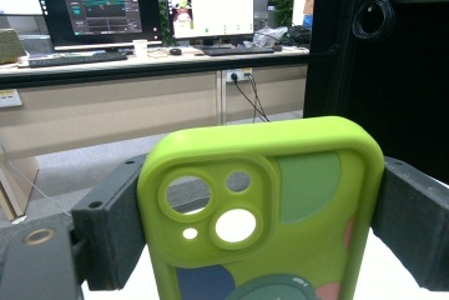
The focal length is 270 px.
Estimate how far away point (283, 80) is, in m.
1.81
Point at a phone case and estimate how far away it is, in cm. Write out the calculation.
Location: (257, 191)
Edges: (140, 208), (373, 208)
Size in the image = 373 - 140 = 233 px
Physical size: about 7.1 cm
Depth = focal length * physical size / size in the image = 270 * 7.1 / 233 = 8.2 cm
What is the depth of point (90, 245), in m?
0.07
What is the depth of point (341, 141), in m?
0.07
